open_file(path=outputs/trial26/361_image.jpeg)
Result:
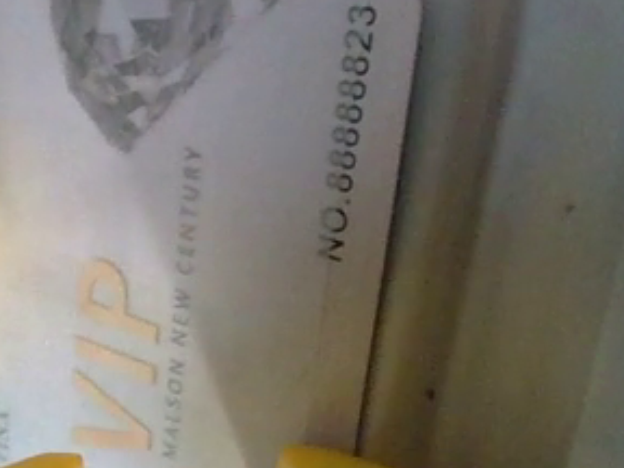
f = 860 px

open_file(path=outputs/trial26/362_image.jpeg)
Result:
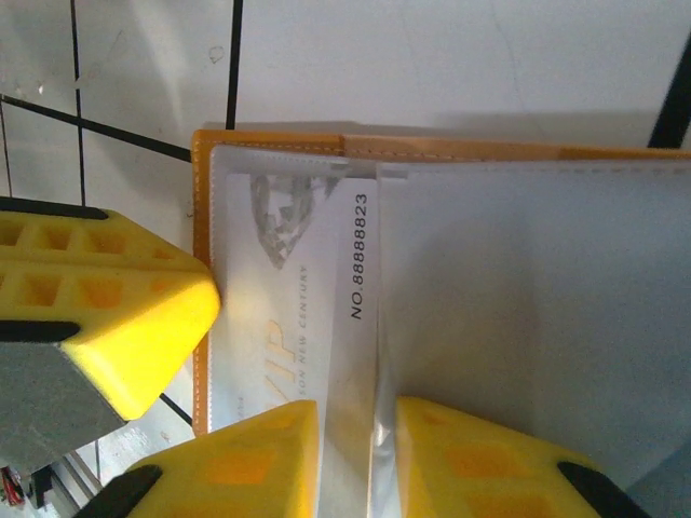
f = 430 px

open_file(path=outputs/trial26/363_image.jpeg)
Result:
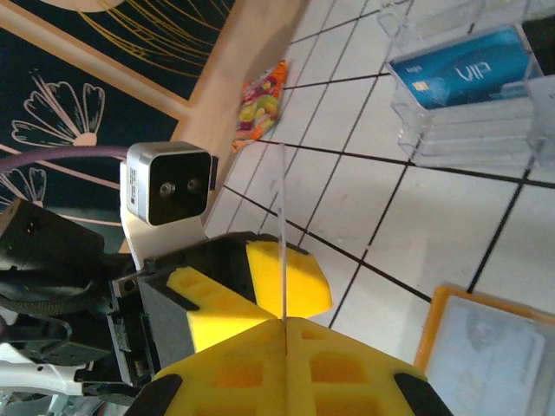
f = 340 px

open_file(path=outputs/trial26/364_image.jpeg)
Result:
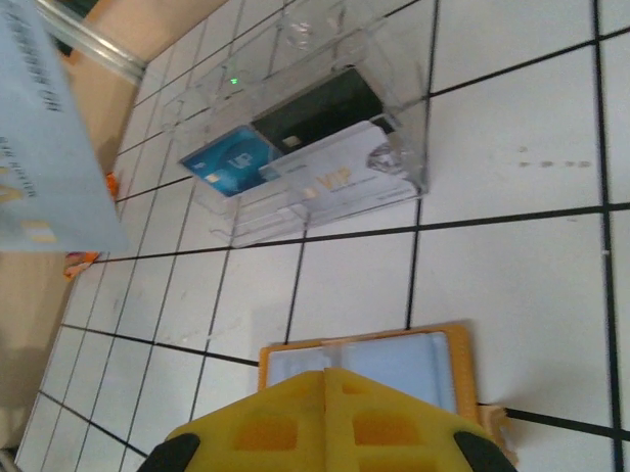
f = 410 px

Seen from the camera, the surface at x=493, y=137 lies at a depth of 0.243 m.
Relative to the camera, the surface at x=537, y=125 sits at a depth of 0.227 m.
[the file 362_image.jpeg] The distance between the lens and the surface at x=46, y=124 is 0.198 m.
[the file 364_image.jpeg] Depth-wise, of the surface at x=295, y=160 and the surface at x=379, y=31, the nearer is the surface at x=295, y=160.
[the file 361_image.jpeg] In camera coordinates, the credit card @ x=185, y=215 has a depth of 0.092 m.
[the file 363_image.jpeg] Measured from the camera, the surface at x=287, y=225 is 0.433 m away.
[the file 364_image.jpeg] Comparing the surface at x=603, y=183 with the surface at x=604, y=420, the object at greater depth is the surface at x=603, y=183.
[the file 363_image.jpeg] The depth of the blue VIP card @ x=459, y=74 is 0.230 m.
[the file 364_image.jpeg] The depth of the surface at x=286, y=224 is 0.340 m.
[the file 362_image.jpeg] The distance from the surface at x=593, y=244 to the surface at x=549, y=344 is 0.018 m.
